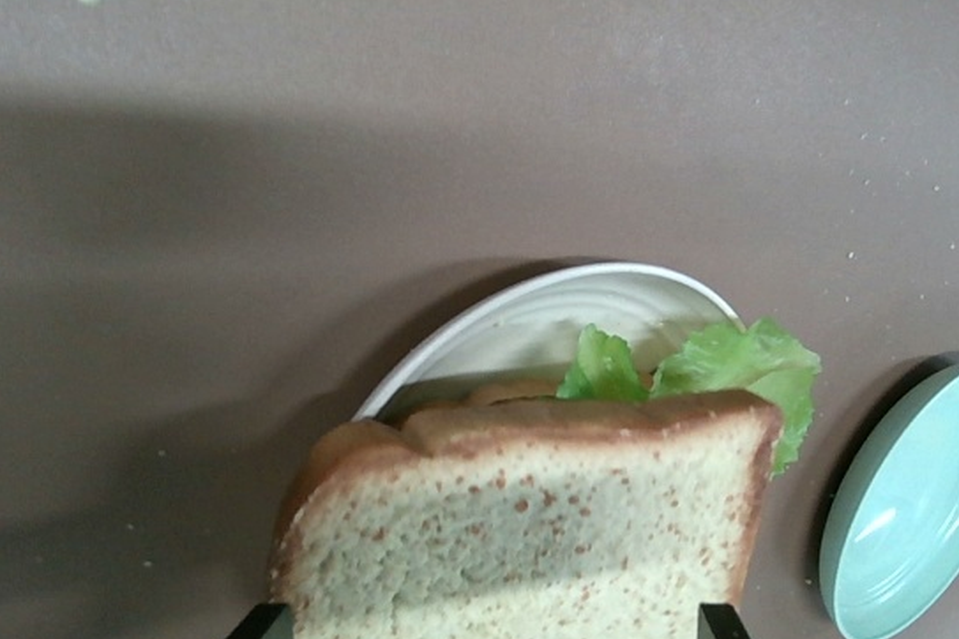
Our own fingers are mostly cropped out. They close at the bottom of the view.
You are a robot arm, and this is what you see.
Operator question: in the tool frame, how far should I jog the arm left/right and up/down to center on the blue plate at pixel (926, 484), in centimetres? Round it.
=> 28 cm to the right, 5 cm down
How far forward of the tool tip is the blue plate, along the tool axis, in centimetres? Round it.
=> 30 cm
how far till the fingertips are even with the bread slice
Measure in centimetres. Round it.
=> 2 cm
